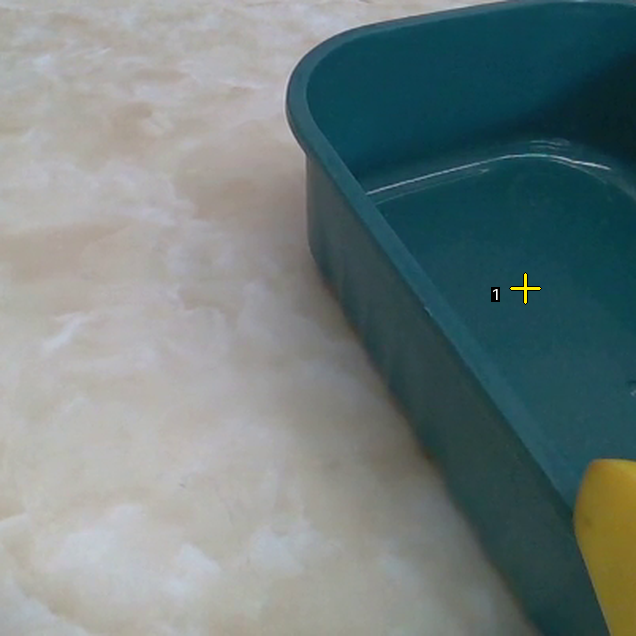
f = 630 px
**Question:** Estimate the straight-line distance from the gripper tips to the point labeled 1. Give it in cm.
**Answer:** 14.9 centimetres

